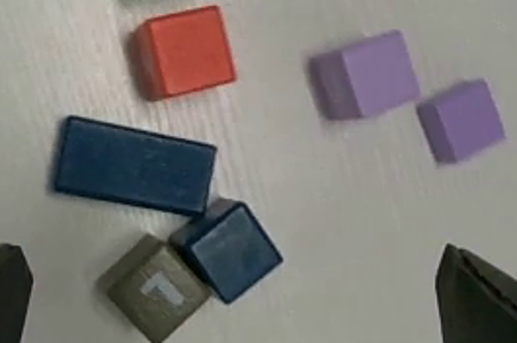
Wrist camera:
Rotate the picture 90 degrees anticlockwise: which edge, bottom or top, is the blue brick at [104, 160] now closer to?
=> bottom
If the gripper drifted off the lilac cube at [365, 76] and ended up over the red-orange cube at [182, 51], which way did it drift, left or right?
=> left
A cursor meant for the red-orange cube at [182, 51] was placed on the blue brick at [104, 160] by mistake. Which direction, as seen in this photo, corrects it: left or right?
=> right
